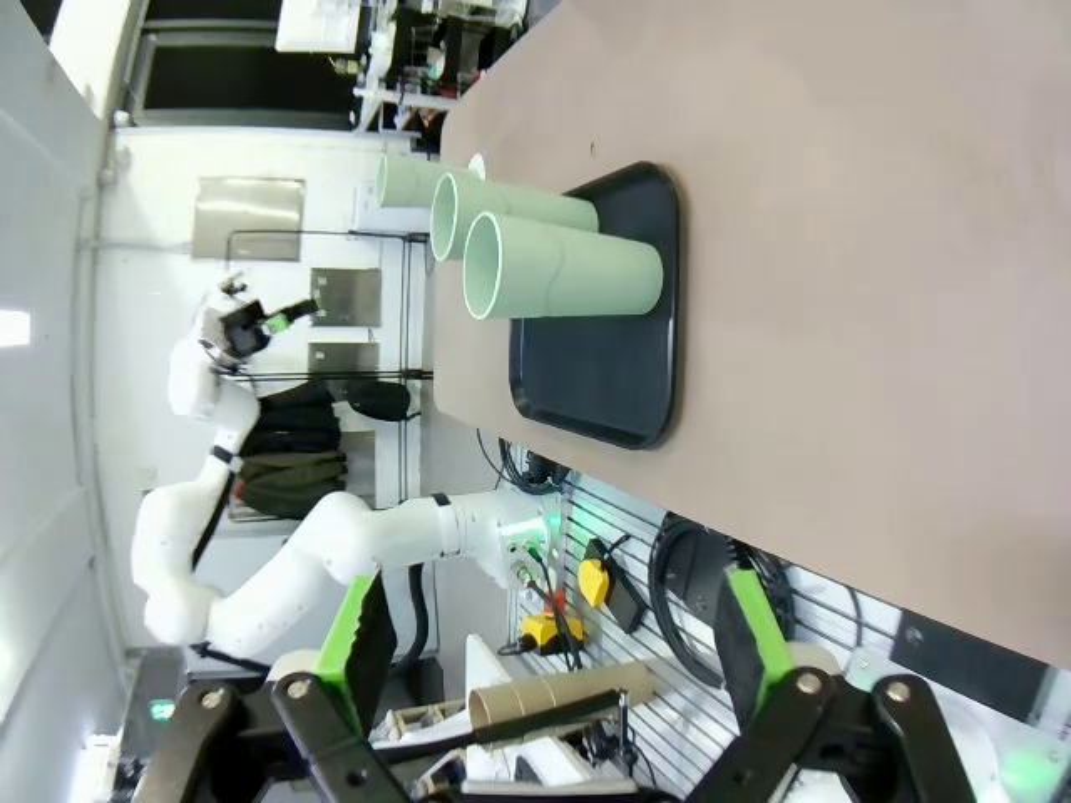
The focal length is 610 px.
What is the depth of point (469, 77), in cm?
284.9
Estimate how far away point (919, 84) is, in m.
0.269
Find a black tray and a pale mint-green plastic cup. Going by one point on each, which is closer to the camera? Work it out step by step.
Black tray: pixel (596, 377), depth ~ 62.4 cm
Pale mint-green plastic cup: pixel (529, 268), depth ~ 44.9 cm
Comparison: 44.9 < 62.4
Answer: pale mint-green plastic cup
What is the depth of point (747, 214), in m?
0.419
